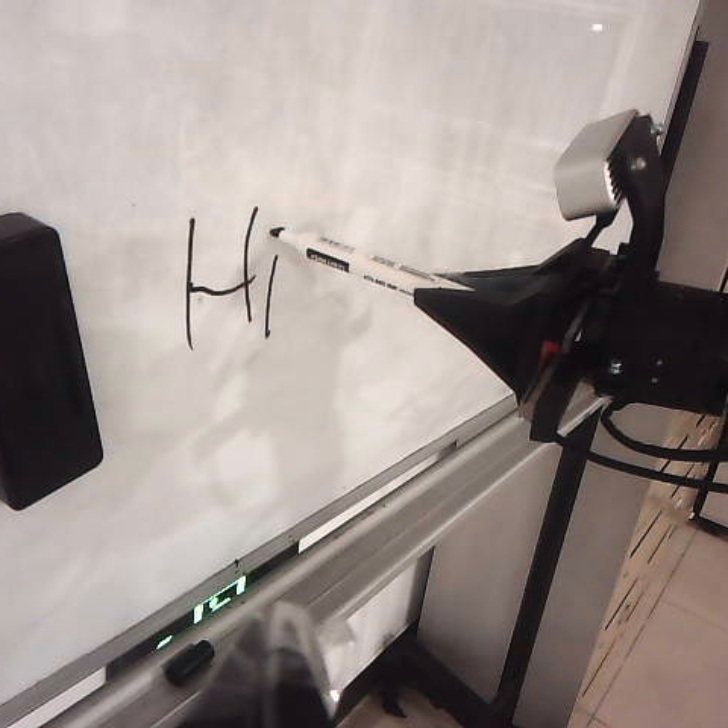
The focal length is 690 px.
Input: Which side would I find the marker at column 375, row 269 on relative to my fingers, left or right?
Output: right
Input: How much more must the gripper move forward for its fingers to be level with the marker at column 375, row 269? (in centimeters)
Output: 30.1cm
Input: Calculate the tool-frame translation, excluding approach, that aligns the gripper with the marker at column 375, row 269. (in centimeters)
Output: 3.0cm right, then 6.1cm down
